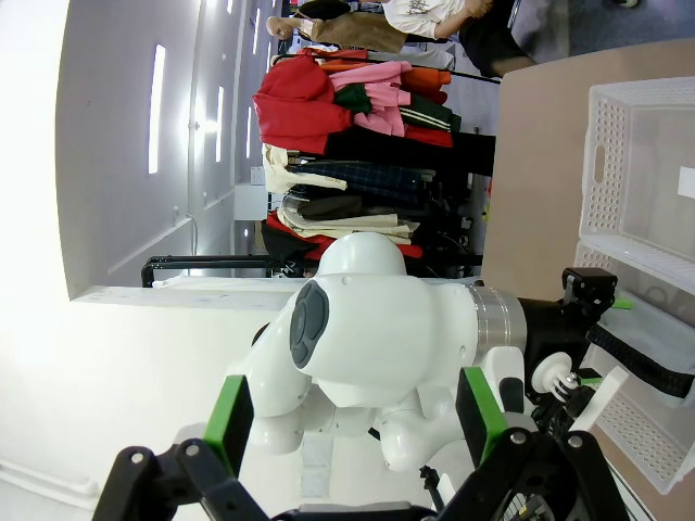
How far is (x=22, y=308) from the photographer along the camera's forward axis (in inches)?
65.14

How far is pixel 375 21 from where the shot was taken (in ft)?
8.030

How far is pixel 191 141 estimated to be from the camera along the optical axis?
342.8 cm

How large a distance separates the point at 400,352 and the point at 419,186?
5.435 feet

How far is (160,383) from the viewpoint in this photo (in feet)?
6.067

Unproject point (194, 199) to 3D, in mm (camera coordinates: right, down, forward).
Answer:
(-1524, -681, 3672)

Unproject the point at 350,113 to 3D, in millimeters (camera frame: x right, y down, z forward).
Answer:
(6, -657, 1593)

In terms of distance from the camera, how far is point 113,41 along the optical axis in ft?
5.902

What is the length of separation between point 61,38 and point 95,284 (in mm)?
1376

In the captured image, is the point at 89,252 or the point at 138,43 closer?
the point at 89,252

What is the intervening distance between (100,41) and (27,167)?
2.730ft

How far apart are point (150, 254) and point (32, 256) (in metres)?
1.118

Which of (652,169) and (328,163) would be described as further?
(328,163)

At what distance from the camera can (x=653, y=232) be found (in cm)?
40.4

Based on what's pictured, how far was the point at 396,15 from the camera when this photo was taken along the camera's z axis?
175.6 cm

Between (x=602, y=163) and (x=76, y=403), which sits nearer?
(x=602, y=163)

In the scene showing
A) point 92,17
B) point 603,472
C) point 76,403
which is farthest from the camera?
point 76,403

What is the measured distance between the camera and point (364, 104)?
5.163ft

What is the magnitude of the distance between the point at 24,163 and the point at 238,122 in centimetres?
382.6

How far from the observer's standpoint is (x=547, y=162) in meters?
0.652

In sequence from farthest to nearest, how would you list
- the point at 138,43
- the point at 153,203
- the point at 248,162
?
1. the point at 248,162
2. the point at 153,203
3. the point at 138,43

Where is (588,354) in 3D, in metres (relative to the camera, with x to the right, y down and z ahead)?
(0.375, 0.136, 0.530)

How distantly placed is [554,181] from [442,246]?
2127 millimetres
